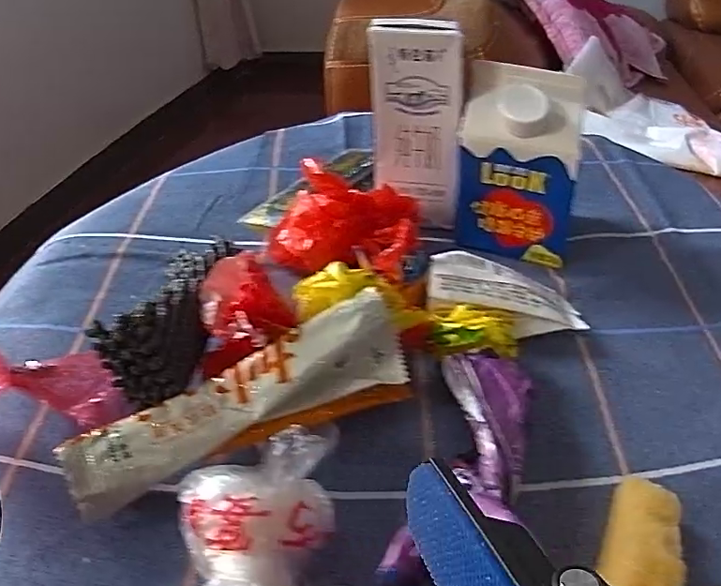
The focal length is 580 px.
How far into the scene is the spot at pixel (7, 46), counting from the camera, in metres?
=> 1.300
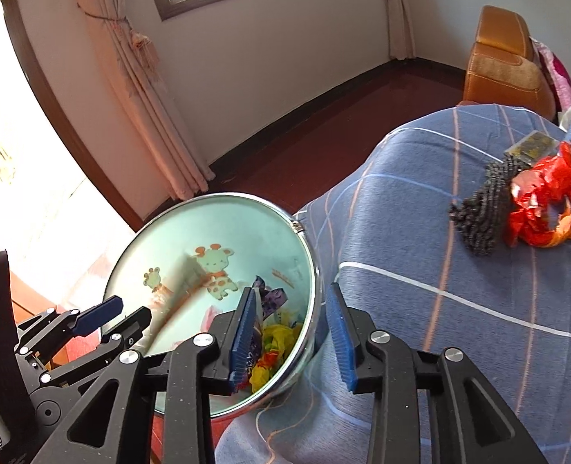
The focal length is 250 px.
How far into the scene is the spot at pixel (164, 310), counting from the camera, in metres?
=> 0.294
